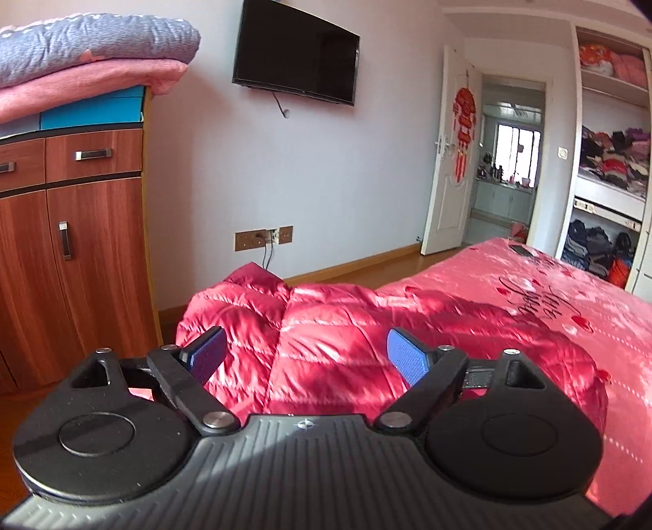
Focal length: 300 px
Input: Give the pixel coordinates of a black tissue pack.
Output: black tissue pack not visible
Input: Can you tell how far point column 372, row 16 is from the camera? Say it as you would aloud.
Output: one thousand three hundred fourteen millimetres
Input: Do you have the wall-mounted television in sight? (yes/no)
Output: yes
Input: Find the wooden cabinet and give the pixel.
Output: column 82, row 253
